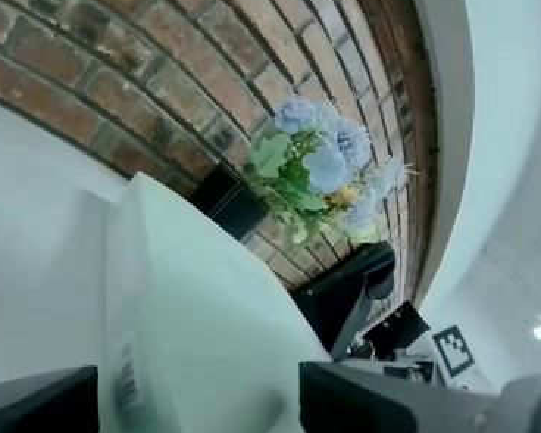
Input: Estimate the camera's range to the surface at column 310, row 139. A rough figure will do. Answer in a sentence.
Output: The distance between the camera and the surface at column 310, row 139 comes out to 9 inches.
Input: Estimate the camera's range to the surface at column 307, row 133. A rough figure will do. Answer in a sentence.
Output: The distance between the camera and the surface at column 307, row 133 comes out to 9 inches.
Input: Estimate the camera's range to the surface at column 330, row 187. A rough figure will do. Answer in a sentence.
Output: The distance between the camera and the surface at column 330, row 187 comes out to 10 inches.
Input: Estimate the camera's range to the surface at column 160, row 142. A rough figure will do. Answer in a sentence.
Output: The distance between the camera and the surface at column 160, row 142 comes out to 12 inches.
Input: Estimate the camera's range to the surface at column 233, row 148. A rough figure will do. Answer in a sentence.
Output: The distance between the camera and the surface at column 233, row 148 comes out to 15 inches.
